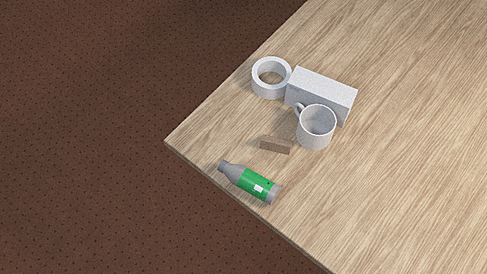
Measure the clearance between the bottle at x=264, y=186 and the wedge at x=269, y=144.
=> 7.2 centimeters
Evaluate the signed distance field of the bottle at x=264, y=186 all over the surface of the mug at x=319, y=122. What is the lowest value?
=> 13.3 centimeters
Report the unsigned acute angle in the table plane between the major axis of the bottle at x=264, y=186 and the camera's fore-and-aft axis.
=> 60°
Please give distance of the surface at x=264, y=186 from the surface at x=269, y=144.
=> 12.0 centimeters
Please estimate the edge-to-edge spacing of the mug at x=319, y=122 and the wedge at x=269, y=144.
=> 1.3 centimeters
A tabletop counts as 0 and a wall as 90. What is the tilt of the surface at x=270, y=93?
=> 90°
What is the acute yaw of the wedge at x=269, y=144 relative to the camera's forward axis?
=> 77°
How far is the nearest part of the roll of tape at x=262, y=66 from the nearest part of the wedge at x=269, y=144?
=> 10.4 centimeters
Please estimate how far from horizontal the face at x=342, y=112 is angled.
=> 90°
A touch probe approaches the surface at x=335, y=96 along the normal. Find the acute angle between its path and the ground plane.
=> 90°
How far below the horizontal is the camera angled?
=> 62°
